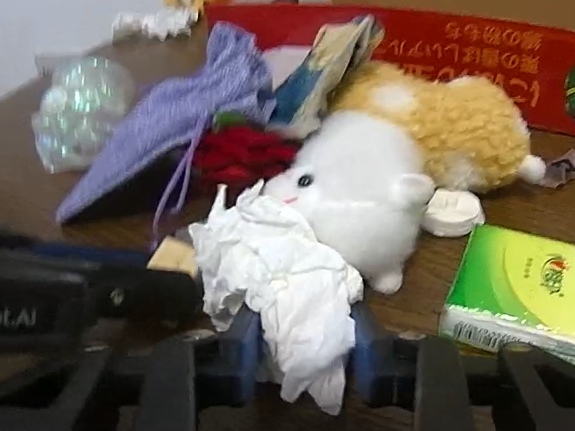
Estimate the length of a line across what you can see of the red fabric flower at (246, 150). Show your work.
Actual size ≈ 3.2 cm
Edge pixels: (229, 188), (259, 123)
Size in pixels = √((259 − 229)² + (188 − 123)²) = 72 px
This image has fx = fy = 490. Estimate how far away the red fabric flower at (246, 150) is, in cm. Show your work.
Depth = focal length × actual size / size in pixels = 490 × 3.2 / 72 = 21.8 cm
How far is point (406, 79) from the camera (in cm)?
22.7
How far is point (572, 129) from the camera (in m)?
0.281
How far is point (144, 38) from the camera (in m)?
0.561
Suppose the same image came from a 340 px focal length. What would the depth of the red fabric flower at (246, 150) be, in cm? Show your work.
Depth = focal length × actual size / size in pixels = 340 × 3.2 / 72 = 15.1 cm
